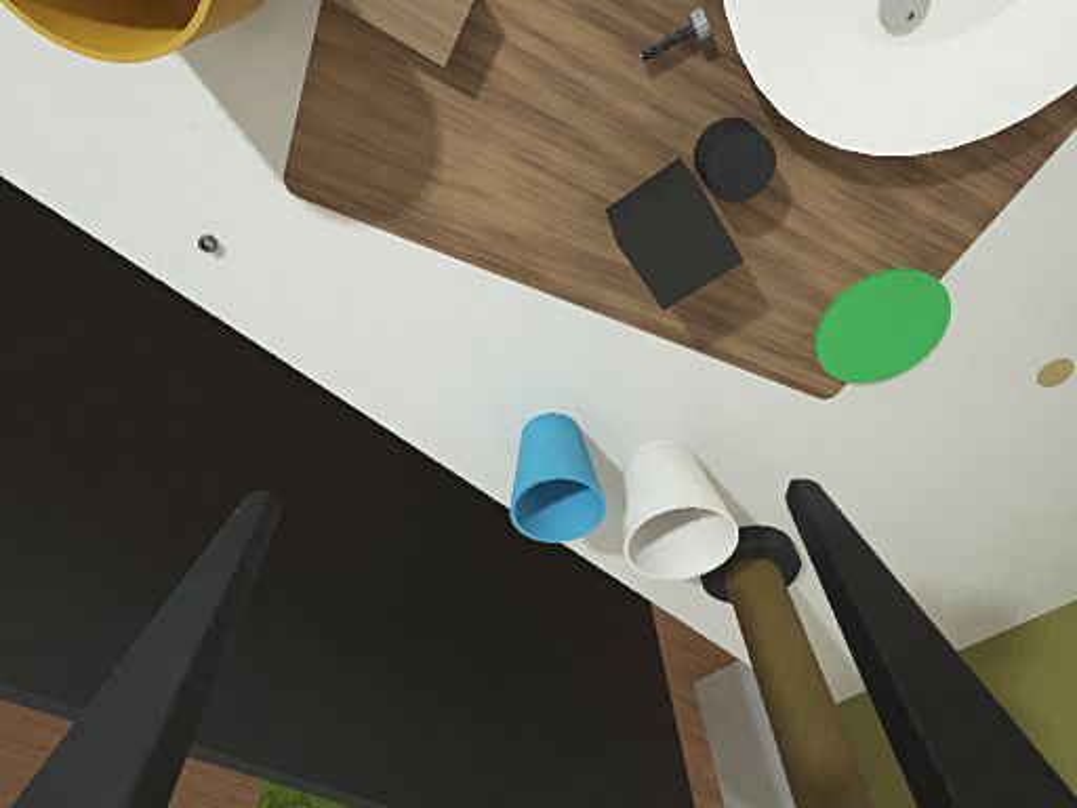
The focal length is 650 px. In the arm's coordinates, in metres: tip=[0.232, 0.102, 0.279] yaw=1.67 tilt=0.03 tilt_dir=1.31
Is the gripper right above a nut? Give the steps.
Nut: pixel (211, 238)
Spot straight below the gripper: (511, 120)
Error right in the picture ≈ -0.181 m
Error up in the picture ≈ -0.061 m
Picture right, in the arm's axes = (cos(yaw), sin(yaw)) = (cos(1.67), sin(1.67)) = (-0.099, 0.995)
Picture up, in the arm's axes = (-sin(yaw), cos(yaw)) = (-0.995, -0.099)
Move = error right · picture right + error up · picture up = -0.181 · (-0.099, 0.995) + (-0.061) · (-0.995, -0.099) = (0.079, -0.174) m
Target = tip + move = (0.232, 0.102) + (0.079, -0.174) = (0.311, -0.072) m
Distance to move = √(0.079² + (-0.174)²) = 0.191 m
Lined up (within 0.02 m)? 0.191 ≥ 0.02, so no
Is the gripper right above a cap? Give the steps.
Cap: pixel (735, 158)
Spot straight below the gripper: (511, 120)
Error right in the picture ≈ 0.118 m
Error up in the picture ≈ -0.014 m
Picture right, in the arm's axes = (cos(yaw), sin(yaw)) = (cos(1.67), sin(1.67)) = (-0.099, 0.995)
Picture up, in the arm's axes = (-sin(yaw), cos(yaw)) = (-0.995, -0.099)
Move = error right · picture right + error up · picture up = 0.118 · (-0.099, 0.995) + (-0.014) · (-0.995, -0.099) = (0.002, 0.119) m
Target = tip + move = (0.232, 0.102) + (0.002, 0.119) = (0.234, 0.221) m
Distance to move = √(0.002² + 0.119²) = 0.119 m
Lined up (within 0.02 m)? 0.119 ≥ 0.02, so no
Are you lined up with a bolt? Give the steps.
Bolt: pixel (691, 30)
Spot straight below the gripper: (511, 120)
Error right in the picture ≈ 0.092 m
Error up in the picture ≈ 0.043 m
Picture right, in the arm's axes = (cos(yaw), sin(yaw)) = (cos(1.67), sin(1.67)) = (-0.099, 0.995)
Picture up, in the arm's axes = (-sin(yaw), cos(yaw)) = (-0.995, -0.099)
Move = error right · picture right + error up · picture up = 0.092 · (-0.099, 0.995) + 0.043 · (-0.995, -0.099) = (-0.052, 0.087) m
Target = tip + move = (0.232, 0.102) + (-0.052, 0.087) = (0.180, 0.189) m
Distance to move = √((-0.052)² + 0.087²) = 0.101 m
Lined up (within 0.02 m)? 0.101 ≥ 0.02, so no
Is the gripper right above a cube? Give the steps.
Cube: pixel (672, 234)
Spot straight below the gripper: (511, 120)
Error right in the picture ≈ 0.084 m
Error up in the picture ≈ -0.047 m
Picture right, in the arm's axes = (cos(yaw), sin(yaw)) = (cos(1.67), sin(1.67)) = (-0.099, 0.995)
Picture up, in the arm's axes = (-sin(yaw), cos(yaw)) = (-0.995, -0.099)
Move = error right · picture right + error up · picture up = 0.084 · (-0.099, 0.995) + (-0.047) · (-0.995, -0.099) = (0.038, 0.088) m
Target = tip + move = (0.232, 0.102) + (0.038, 0.088) = (0.270, 0.190) m
Distance to move = √(0.038² + 0.088²) = 0.096 m
Lined up (within 0.02 m)? 0.096 ≥ 0.02, so no
